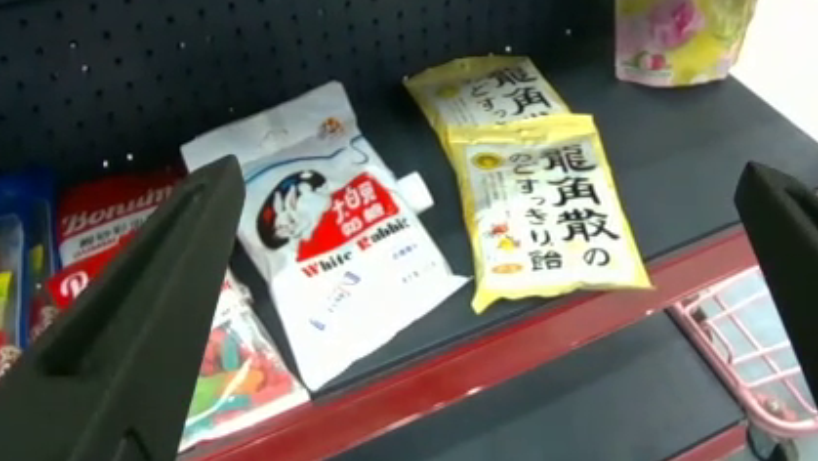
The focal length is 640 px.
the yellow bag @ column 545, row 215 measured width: 13 cm
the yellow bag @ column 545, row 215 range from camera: 51 cm
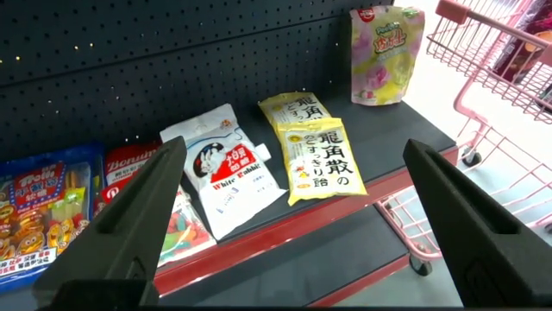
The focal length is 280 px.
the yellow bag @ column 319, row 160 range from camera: 51 cm
